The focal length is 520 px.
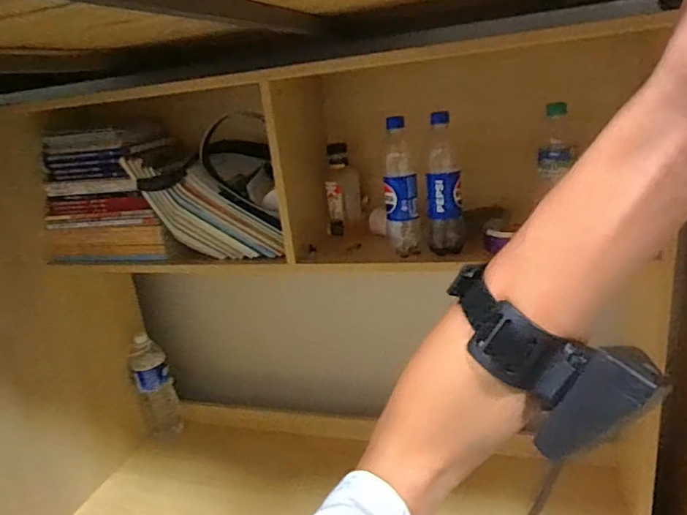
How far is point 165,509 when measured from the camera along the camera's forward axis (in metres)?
1.15

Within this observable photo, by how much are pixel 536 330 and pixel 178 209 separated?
2.806 feet

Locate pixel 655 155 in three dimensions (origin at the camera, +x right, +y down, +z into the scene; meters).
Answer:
(0.138, -0.045, 0.228)

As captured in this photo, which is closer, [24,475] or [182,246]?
[182,246]

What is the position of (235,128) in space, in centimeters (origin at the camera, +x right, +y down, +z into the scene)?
(-21.9, -26.2, 105.2)

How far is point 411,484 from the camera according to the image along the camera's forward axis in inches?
11.67

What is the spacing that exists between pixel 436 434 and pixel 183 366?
119.3 centimetres

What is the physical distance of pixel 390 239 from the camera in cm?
93.4

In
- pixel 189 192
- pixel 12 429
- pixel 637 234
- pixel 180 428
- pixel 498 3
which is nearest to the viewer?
pixel 637 234

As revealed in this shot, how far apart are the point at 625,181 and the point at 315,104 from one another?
32.85 inches

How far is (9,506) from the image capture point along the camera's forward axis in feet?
4.23

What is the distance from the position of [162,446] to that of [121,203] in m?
0.72

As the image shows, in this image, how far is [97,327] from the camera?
1.31 metres

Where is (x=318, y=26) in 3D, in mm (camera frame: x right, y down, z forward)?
(-55, -499, 1118)

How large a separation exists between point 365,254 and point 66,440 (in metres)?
0.94

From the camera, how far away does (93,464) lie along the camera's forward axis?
4.455 feet

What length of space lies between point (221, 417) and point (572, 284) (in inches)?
52.10

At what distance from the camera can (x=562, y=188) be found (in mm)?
259

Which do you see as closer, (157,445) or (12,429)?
(12,429)

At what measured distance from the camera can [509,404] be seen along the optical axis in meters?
0.29

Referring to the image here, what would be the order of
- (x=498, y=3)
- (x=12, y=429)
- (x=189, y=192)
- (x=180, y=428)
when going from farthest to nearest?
(x=180, y=428), (x=12, y=429), (x=189, y=192), (x=498, y=3)

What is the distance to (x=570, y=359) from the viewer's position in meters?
0.27

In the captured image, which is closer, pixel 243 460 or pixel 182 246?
pixel 182 246
